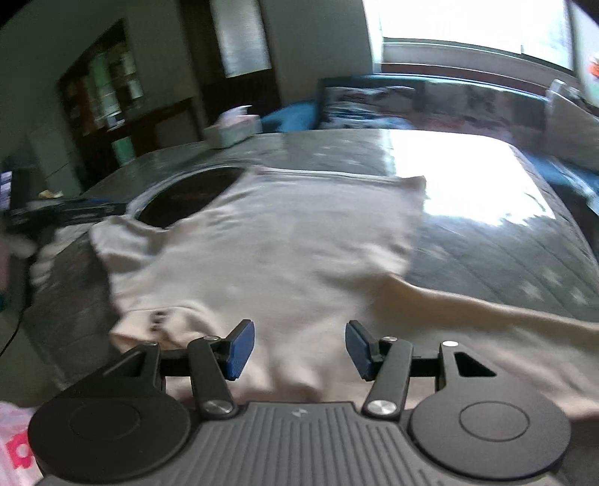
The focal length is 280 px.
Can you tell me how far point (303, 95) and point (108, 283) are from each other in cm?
213.5

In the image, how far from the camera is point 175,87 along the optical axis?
223.4 cm

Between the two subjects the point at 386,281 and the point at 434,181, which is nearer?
the point at 386,281

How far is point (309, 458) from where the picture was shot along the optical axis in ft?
0.133

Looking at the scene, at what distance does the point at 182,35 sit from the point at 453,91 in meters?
2.420

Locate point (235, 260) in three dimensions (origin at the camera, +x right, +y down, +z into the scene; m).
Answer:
(-0.064, 0.002, 0.276)

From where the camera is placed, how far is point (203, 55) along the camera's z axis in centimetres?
206.5

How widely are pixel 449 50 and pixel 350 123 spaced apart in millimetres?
1451

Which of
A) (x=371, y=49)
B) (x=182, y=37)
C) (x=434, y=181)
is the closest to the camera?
(x=434, y=181)

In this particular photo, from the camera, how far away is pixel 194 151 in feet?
2.258

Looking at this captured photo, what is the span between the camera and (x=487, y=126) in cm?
132.3

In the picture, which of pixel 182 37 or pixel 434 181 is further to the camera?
pixel 182 37

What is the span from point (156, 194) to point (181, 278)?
1.095 feet

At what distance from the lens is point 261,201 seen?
363 millimetres

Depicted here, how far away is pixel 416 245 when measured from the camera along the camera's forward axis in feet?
0.838

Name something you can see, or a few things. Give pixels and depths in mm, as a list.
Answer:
- grey table [487, 239]: 243 mm
- tissue box [232, 129]: 630 mm

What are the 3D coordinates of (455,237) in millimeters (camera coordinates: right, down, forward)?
(162, -21, 254)

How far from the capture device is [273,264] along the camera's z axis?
26.1 centimetres
